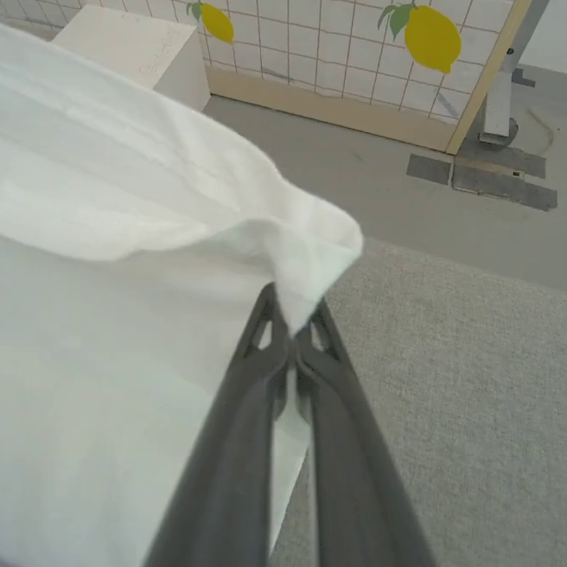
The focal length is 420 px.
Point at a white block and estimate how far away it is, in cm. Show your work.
Location: (146, 47)
Endpoints: (77, 15), (205, 72)
Apparent size = √((205 - 77)² + (72 - 15)²) = 140 px
Actual size ≈ 24.2 cm
Distance from the camera = focal length × actual size / apparent size = 420 × 24.2 / 140 = 72.6 cm
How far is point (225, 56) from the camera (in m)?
0.741
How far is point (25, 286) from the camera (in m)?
0.234
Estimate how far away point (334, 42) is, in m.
0.644
